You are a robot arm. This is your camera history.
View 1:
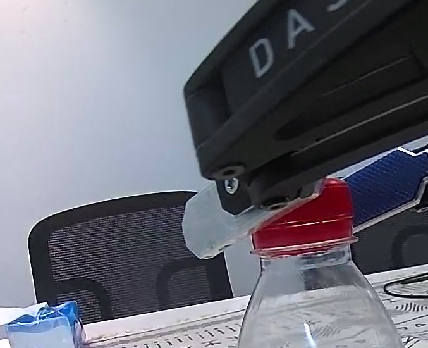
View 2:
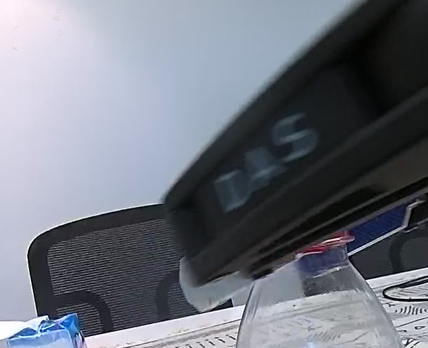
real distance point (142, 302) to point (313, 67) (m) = 1.0
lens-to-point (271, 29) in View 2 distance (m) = 1.6
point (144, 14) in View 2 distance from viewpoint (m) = 1.5
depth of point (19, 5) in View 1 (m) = 1.5
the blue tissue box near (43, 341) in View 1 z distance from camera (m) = 0.6
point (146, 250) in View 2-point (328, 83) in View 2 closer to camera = point (328, 83) in View 2
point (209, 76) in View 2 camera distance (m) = 1.6
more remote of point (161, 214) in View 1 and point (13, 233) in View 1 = point (13, 233) in View 1
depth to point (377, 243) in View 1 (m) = 1.2
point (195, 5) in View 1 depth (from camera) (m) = 1.6
